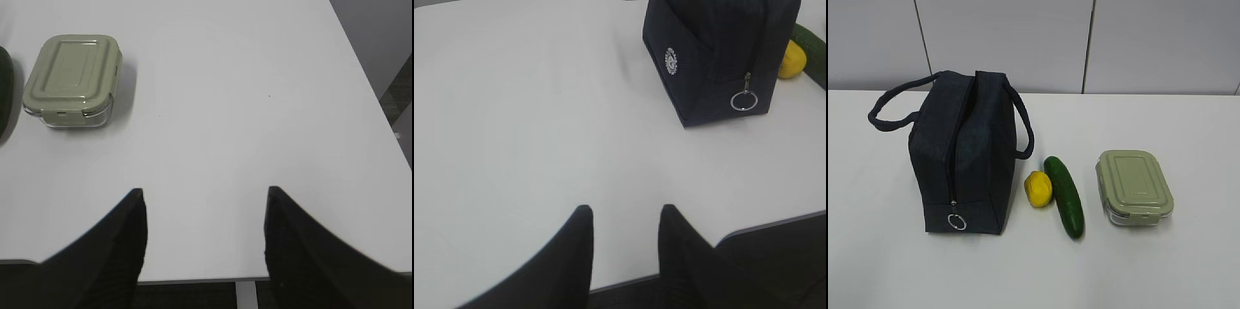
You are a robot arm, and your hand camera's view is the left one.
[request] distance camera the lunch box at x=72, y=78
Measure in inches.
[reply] 15.1
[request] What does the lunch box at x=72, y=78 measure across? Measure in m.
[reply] 0.101
